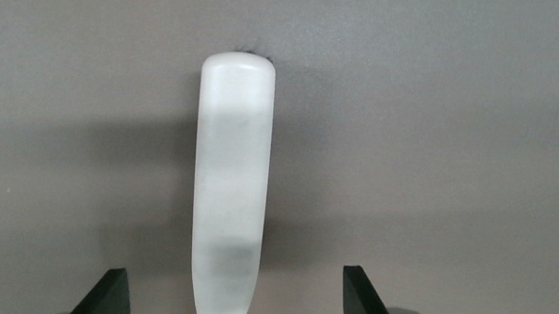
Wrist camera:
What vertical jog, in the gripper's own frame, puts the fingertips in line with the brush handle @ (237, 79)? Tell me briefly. It's 3.5 inches up.
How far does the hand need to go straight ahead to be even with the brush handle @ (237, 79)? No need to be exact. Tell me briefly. About 1 inch.
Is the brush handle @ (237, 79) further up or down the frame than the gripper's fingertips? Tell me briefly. The brush handle @ (237, 79) is further up in the frame.
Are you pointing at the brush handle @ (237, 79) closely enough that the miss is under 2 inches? No
